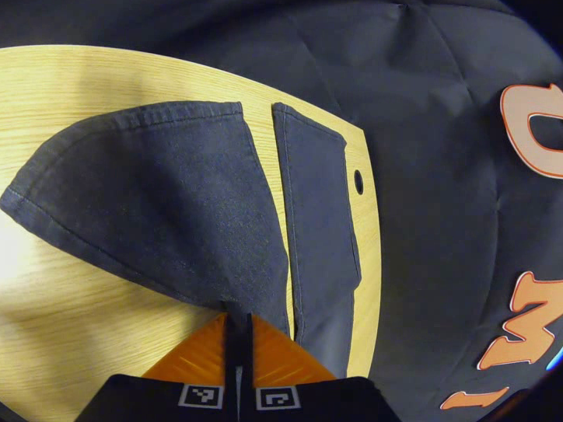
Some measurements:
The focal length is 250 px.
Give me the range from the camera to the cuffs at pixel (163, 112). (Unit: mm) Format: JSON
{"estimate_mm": 159}
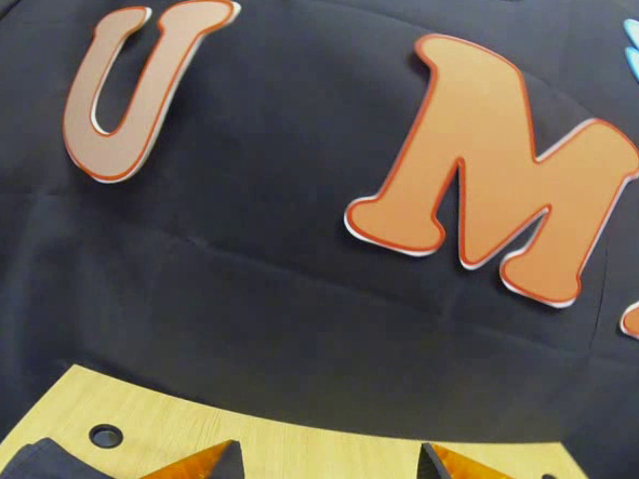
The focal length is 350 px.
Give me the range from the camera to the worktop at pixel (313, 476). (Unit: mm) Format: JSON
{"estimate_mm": 425}
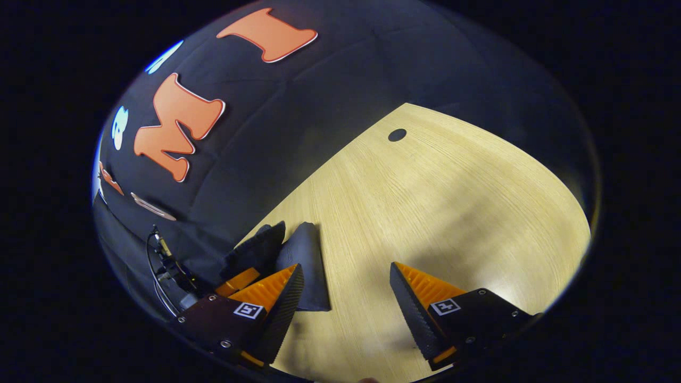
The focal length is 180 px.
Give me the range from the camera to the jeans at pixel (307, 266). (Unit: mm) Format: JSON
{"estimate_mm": 318}
